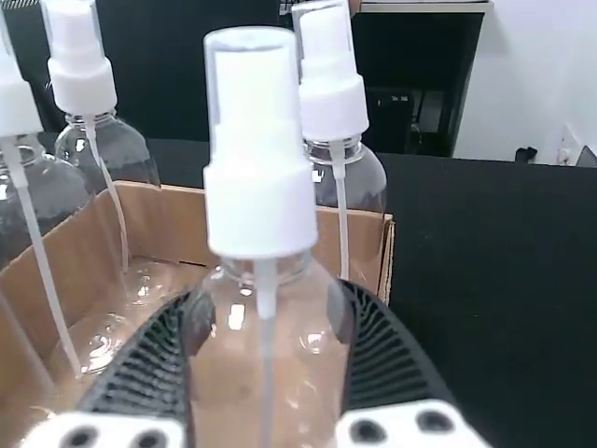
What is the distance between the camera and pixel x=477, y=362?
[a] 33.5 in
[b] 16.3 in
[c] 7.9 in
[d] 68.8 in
[c] 7.9 in
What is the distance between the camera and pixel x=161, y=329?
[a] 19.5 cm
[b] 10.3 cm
[b] 10.3 cm
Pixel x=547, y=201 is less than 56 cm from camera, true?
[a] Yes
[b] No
[a] Yes
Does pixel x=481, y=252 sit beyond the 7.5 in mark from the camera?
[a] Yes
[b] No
[a] Yes
